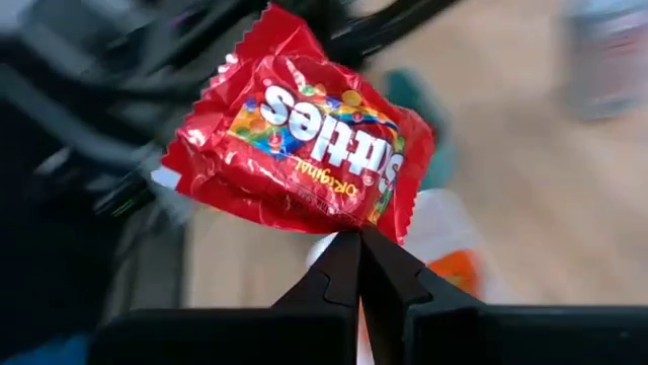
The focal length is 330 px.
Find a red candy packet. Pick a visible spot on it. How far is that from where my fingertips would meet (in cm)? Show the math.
Where the fingertips would meet: pixel (362, 239), depth ≈ 10.9 cm
Red candy packet: pixel (298, 152), depth ≈ 9.5 cm
Forward = object depth − fingertip depth = 9.5 − 10.9 = -1.4 cm
Right of the fingertips ≈ -2.0 cm
Down from the fingertips ≈ -2.7 cm
Total distance = √(forward² + right² + down²) = √((-1.4)² + (-2.0)² + (-2.7)²) = 3.6 cm
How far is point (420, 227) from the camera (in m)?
0.322
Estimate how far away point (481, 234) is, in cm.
32.4
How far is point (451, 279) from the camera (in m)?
0.298
